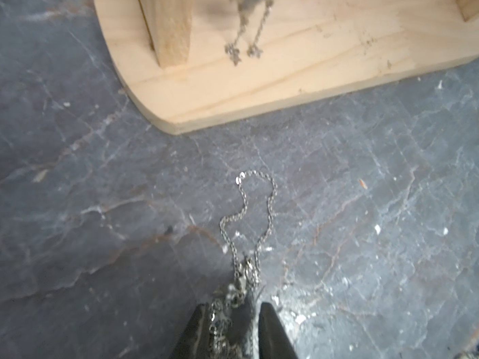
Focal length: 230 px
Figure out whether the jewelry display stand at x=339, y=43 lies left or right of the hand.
Right, judging by the image.

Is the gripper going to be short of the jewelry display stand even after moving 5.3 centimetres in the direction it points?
Yes.

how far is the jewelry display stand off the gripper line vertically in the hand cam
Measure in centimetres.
Go 9.9 centimetres up.

